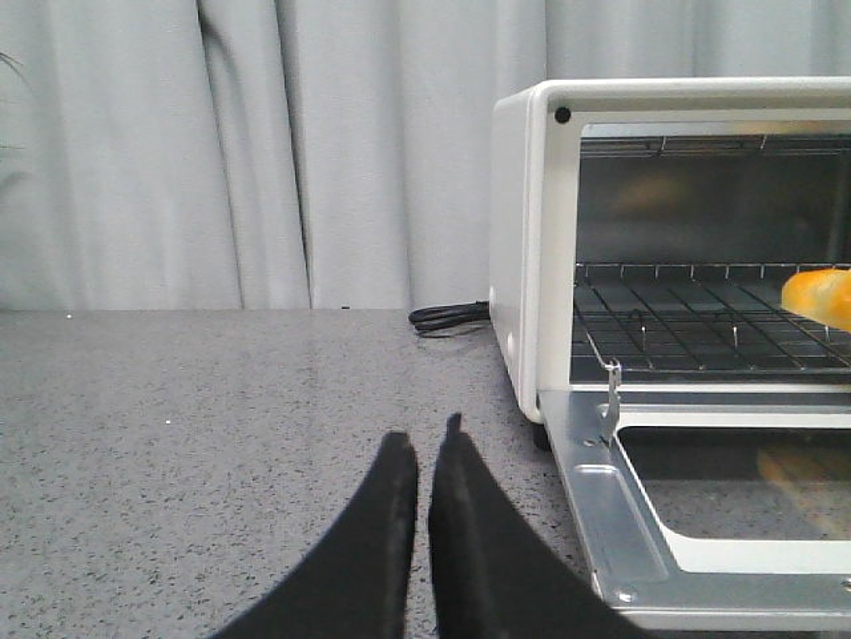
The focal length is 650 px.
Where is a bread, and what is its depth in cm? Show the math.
Pixel: (817, 296)
Edge pixels: (816, 270), (816, 321)
Size in the image = 321 − 270 = 51 px
Actual size ≈ 2.7 cm
Distance from the camera = focal length × actual size ÷ size in the image = 650 × 2.7 ÷ 51 = 34.4 cm
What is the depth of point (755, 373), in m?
0.37
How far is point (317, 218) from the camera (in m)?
0.66
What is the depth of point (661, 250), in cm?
55.0
